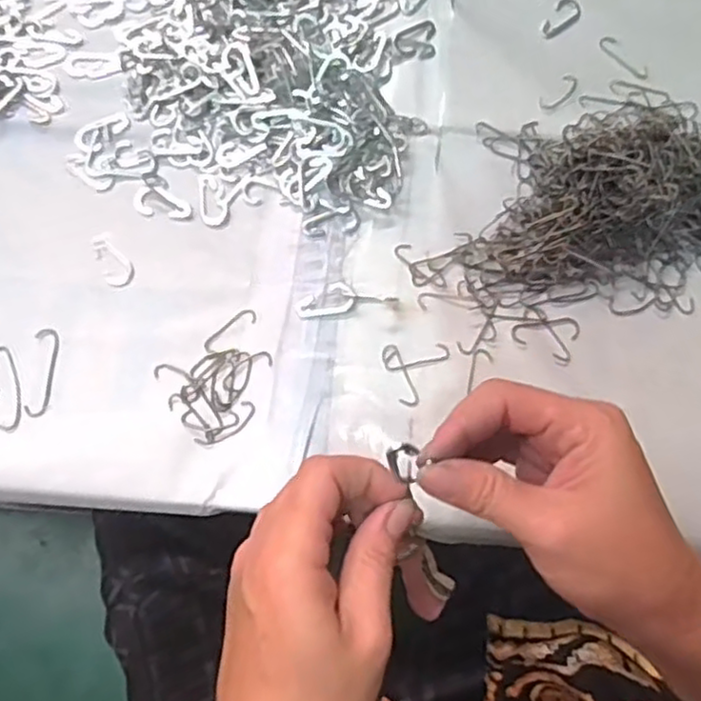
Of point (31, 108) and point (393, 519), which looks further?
point (31, 108)

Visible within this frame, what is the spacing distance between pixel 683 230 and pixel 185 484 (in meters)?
0.344

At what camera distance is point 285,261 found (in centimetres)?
44.1

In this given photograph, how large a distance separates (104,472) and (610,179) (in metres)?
0.348

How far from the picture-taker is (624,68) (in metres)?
0.487

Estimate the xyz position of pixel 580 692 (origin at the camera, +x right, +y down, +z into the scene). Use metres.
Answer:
(0.132, 0.196, 0.396)

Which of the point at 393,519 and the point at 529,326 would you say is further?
the point at 529,326

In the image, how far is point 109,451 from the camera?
1.316ft

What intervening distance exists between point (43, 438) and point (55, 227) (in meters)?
0.135

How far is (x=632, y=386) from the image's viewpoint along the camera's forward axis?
42.7 cm

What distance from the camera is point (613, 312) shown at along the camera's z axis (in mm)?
436

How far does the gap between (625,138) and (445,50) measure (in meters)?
0.145

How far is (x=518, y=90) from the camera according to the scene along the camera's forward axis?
1.579 feet

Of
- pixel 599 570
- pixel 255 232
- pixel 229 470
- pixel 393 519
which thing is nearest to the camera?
pixel 599 570

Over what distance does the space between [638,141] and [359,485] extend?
29.2cm

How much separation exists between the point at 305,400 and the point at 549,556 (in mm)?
196

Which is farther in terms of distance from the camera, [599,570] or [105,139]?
[105,139]

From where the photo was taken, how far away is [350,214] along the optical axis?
45.1 centimetres

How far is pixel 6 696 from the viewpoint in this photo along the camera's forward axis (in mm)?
1109

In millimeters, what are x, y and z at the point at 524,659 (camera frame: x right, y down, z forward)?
(108, 192, 429)

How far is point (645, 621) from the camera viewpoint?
252mm

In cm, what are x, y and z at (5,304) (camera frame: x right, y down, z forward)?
(-21.1, -2.8, 43.0)

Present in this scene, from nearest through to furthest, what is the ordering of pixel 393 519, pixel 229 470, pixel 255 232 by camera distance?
pixel 393 519 < pixel 229 470 < pixel 255 232
